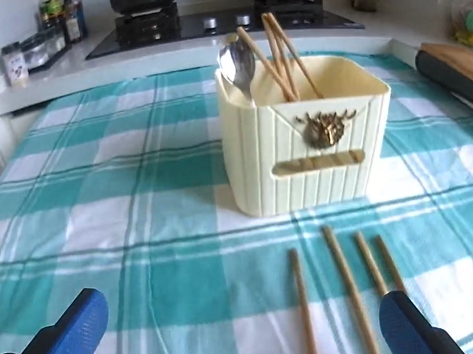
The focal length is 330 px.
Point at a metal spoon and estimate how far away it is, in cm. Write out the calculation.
Pixel: (237, 62)
Endpoints: (220, 70), (255, 70)
Apparent size = 255 - 220 = 35 px
Physical size ≈ 3.8 cm
Depth = focal length · physical size / apparent size = 330 · 3.8 / 35 = 35.8 cm
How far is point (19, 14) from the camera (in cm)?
72.4
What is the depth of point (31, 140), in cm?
52.7
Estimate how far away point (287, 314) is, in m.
0.252
